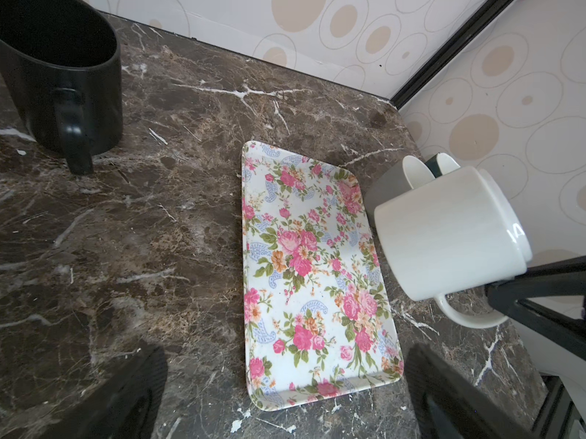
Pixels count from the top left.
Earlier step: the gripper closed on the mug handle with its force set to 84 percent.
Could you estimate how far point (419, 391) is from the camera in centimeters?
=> Roughly 8.6 cm from the viewpoint.
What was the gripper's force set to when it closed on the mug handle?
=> The gripper's force was set to 84 percent.
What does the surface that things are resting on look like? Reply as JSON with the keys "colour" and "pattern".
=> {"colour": "dark brown", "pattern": "marbled with pale veins"}
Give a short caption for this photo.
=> Gripper holding a white mug near a floral tray
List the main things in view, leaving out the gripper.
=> black mug, floral tray, white mugs, patterned wall
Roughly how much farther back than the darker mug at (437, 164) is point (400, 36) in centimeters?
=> Just about 18.2 cm.
